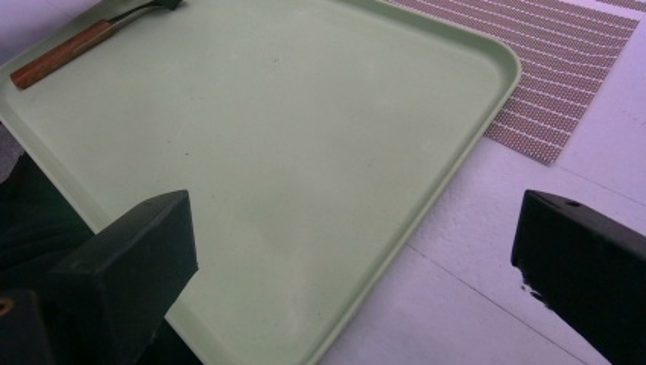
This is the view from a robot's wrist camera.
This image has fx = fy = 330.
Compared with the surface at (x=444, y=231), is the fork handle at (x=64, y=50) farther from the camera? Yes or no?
yes
